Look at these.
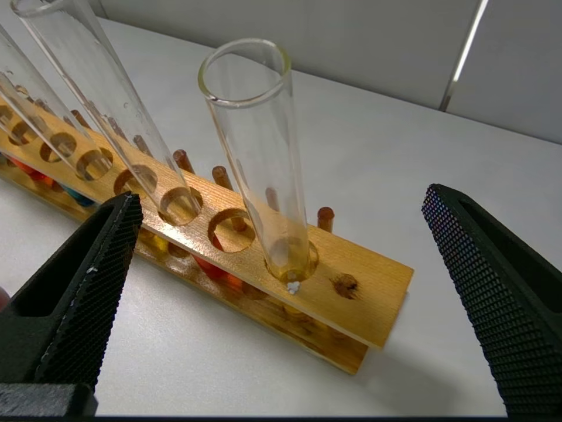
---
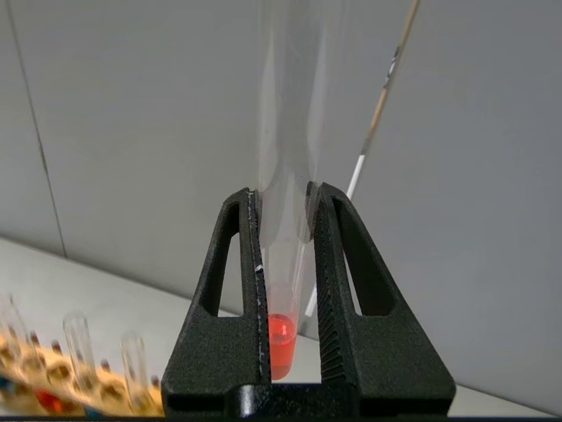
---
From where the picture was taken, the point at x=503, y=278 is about 16.8 inches away.
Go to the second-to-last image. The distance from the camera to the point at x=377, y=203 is 10.8 inches.
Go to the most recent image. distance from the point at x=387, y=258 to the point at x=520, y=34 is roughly 9.5 inches
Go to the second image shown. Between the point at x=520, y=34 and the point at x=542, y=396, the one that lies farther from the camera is the point at x=542, y=396.
